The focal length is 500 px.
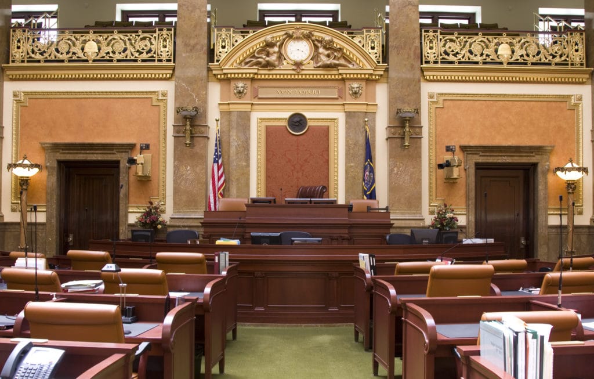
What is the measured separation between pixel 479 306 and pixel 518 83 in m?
9.16

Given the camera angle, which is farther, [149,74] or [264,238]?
[149,74]

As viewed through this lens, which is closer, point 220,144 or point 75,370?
point 75,370

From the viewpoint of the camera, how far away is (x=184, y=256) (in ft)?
16.0

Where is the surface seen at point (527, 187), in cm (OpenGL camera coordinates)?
(519, 4, -1135)

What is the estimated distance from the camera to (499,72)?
1113cm

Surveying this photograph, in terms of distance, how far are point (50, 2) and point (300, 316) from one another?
11999 millimetres

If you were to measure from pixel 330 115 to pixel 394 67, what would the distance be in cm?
176

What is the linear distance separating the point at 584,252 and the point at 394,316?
8.88m

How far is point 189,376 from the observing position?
3.48m

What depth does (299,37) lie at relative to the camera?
1118 cm

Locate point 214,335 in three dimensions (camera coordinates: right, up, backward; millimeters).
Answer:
(-689, -1222, -4234)

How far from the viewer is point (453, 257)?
22.9 ft

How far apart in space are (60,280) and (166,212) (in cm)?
629

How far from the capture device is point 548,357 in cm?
205

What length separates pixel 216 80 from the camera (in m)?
11.2

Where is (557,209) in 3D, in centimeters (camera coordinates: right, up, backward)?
(572, -43, -1109)

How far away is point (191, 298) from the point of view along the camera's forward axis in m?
3.54

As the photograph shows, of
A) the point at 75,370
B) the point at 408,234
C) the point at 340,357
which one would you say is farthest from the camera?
the point at 408,234

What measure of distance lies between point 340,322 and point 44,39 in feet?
30.9

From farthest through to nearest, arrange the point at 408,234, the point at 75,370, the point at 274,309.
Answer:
the point at 408,234 > the point at 274,309 > the point at 75,370

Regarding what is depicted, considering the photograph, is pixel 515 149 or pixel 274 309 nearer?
pixel 274 309

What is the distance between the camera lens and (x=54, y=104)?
1116cm
